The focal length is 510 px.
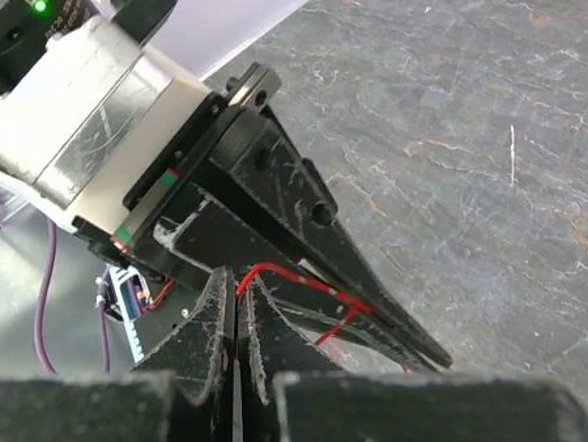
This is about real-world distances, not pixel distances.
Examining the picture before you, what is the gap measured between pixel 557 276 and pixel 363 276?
1.041 ft

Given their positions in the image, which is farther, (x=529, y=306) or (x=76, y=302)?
(x=76, y=302)

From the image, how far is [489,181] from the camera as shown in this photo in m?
0.501

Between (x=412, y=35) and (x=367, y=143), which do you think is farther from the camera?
(x=412, y=35)

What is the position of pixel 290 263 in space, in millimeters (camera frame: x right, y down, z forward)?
(-1, 15, 182)

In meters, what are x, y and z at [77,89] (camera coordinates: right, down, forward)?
(-0.053, -0.032, 0.119)

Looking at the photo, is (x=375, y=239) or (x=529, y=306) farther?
(x=375, y=239)

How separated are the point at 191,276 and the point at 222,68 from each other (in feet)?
1.963

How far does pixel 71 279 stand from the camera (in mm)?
650

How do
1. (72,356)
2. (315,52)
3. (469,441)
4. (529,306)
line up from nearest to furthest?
(469,441) → (529,306) → (72,356) → (315,52)

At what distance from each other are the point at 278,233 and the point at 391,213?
35.7 cm

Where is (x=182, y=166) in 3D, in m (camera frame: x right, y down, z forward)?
(-0.036, -0.018, 0.163)

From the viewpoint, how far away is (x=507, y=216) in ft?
1.573

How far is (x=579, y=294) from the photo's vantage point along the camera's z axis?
1.412ft

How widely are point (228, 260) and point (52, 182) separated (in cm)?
6.2

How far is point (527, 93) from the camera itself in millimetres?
528

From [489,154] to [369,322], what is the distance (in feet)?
1.220

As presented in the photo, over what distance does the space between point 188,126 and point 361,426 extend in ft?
0.465

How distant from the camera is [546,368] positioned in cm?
41.5

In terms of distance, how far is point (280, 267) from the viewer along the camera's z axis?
181 mm

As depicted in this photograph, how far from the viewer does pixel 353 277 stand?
18.8cm

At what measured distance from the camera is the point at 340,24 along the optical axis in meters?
0.672

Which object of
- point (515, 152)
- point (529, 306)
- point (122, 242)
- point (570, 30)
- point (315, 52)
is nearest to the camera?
point (122, 242)
